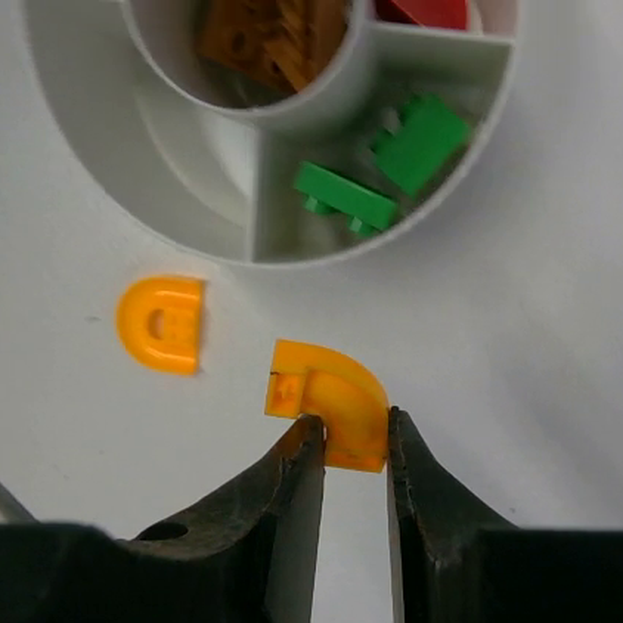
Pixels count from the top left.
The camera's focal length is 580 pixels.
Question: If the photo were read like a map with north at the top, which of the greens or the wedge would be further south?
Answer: the wedge

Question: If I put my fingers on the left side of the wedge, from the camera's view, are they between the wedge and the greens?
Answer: no

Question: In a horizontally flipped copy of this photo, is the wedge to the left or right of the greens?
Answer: right

